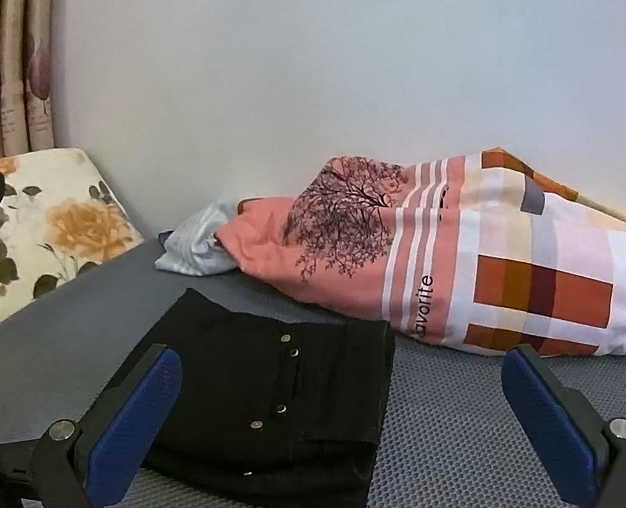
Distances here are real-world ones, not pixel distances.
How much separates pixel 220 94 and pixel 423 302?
490mm

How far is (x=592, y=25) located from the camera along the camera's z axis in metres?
0.34

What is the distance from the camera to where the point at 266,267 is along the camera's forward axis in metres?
0.49

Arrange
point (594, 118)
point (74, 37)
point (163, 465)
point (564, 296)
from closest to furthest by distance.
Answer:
1. point (163, 465)
2. point (564, 296)
3. point (594, 118)
4. point (74, 37)

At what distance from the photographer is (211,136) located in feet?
2.15

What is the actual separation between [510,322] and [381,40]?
41.1cm

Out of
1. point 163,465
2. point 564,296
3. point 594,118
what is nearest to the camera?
point 163,465

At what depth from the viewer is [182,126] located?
2.220ft

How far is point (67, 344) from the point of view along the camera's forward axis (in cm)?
40.3

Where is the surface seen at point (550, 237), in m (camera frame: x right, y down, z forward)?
(0.257, -0.016, 0.358)

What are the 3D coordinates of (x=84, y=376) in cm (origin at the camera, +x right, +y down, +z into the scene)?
(-25.6, 13.8, 35.7)

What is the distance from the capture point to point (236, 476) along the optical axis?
248mm

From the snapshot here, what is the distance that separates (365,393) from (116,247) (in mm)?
569

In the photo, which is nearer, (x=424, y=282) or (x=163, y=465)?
(x=163, y=465)

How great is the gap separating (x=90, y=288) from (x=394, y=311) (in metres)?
0.46

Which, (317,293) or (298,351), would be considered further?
(317,293)

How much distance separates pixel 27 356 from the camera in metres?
0.37

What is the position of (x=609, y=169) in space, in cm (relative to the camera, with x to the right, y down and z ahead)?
(41.4, -11.4, 40.9)

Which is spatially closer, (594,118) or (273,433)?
(273,433)

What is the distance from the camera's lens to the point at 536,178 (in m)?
0.44

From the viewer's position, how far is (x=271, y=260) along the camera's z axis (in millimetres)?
492

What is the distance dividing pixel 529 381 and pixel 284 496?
0.708 feet

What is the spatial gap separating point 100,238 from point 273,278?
39.1 centimetres
